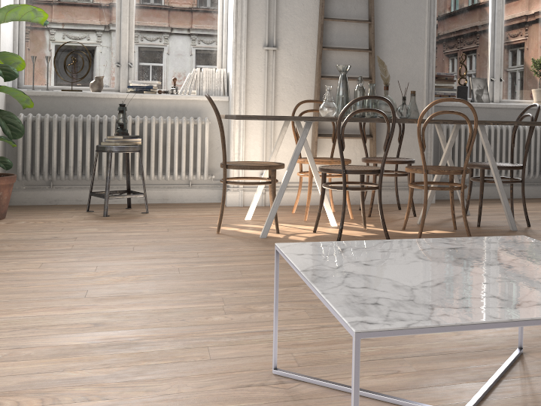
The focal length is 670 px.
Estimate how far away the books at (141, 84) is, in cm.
578.7
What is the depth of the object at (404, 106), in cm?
495.1
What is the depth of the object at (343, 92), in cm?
494.4
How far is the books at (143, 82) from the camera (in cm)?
581.1
